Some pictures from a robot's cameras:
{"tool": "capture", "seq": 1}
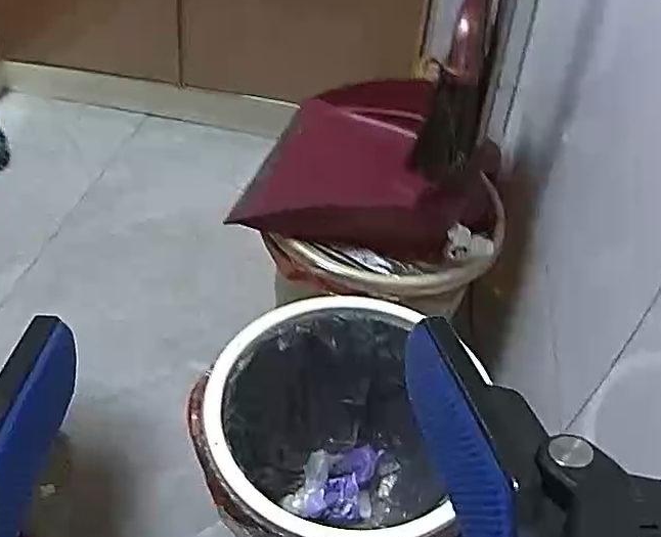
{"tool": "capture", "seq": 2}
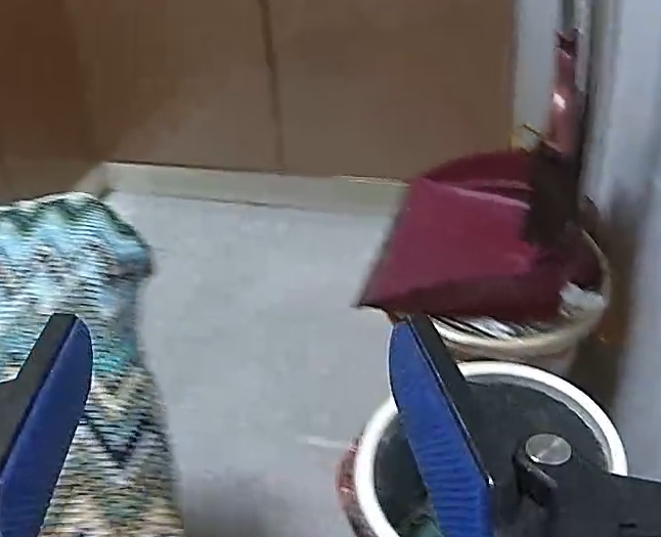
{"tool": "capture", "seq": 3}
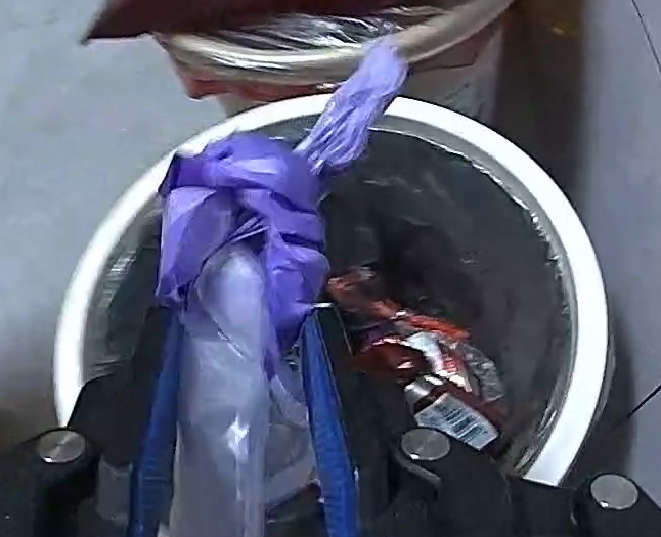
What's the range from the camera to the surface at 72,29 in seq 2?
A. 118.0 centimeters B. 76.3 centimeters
A.
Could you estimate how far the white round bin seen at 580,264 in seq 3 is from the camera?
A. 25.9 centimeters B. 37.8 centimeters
A.
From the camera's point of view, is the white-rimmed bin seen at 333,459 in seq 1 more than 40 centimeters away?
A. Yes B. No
A.
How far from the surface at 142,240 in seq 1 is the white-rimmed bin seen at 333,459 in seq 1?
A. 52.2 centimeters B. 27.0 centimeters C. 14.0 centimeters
A.
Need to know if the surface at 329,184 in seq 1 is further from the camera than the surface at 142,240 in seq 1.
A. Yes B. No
B.
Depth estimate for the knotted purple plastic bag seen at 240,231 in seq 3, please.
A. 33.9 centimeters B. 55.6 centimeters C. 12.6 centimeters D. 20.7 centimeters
C.
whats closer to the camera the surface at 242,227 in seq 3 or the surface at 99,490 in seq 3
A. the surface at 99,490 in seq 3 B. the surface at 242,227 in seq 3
A.
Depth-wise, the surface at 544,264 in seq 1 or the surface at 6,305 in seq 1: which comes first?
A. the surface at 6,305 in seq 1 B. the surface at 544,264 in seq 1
B.
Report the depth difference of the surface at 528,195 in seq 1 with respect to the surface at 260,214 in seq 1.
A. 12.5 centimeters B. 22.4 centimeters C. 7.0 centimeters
A.
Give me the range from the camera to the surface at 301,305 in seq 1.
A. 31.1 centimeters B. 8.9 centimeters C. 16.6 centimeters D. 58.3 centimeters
D.
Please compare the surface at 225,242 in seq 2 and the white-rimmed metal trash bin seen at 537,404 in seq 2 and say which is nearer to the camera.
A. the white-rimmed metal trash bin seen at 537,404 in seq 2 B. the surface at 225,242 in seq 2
A.
